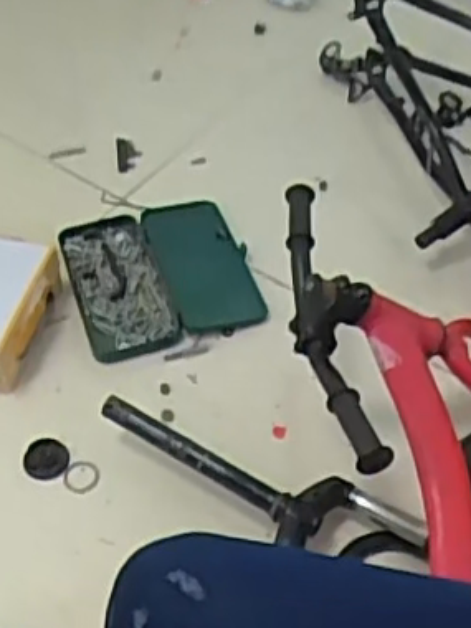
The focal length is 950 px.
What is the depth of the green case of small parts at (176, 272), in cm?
134.6
